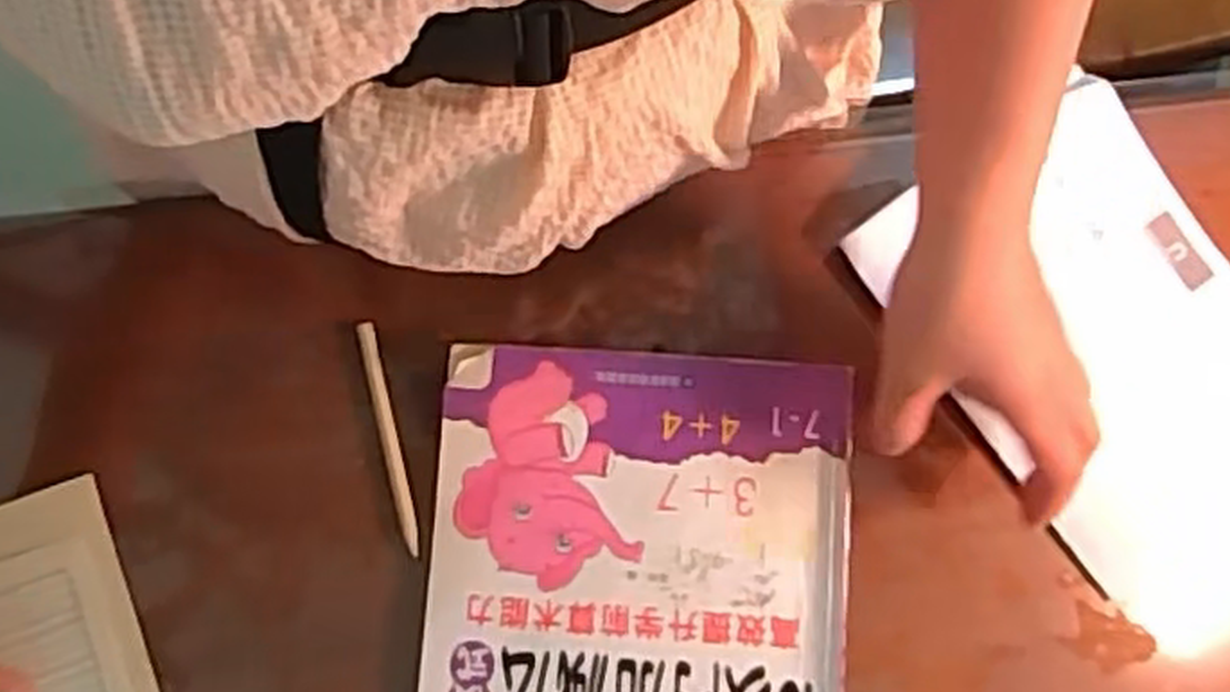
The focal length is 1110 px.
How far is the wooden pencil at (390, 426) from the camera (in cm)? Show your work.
Edges: (363, 322), (415, 560)
Actual span across the view ≈ 11.2 cm
Span in pixels = √((415 - 363)² + (560 - 322)²) = 244 px
Distance = focal length · actual span / span in pixels = 1110 · 11.2 / 244 = 51.0 cm
